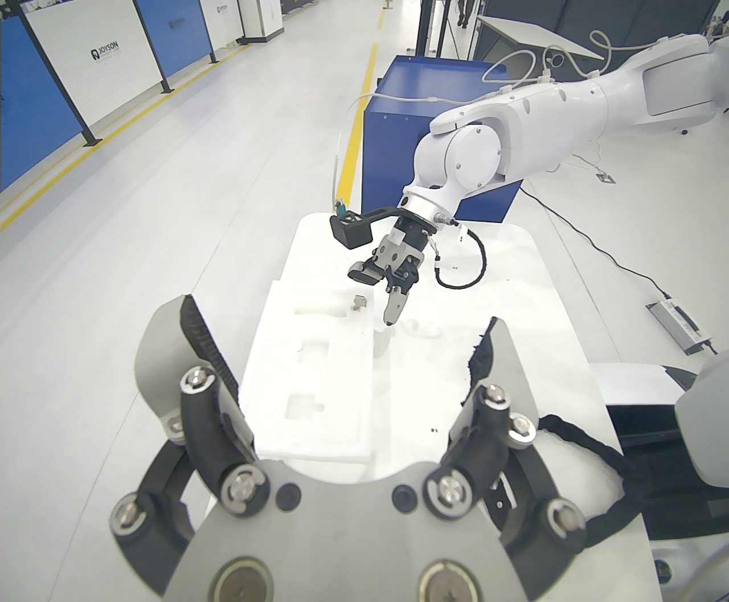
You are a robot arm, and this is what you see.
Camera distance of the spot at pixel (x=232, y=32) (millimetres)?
4301 millimetres, roughly.

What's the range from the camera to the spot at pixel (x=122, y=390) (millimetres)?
About 1056 millimetres from the camera.

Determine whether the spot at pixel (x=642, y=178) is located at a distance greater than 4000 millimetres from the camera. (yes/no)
No.

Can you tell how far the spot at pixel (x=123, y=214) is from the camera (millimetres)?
1762 millimetres, roughly.

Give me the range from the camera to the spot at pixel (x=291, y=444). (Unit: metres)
Its depth is about 0.36 metres.

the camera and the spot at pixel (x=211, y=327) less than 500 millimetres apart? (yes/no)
No.

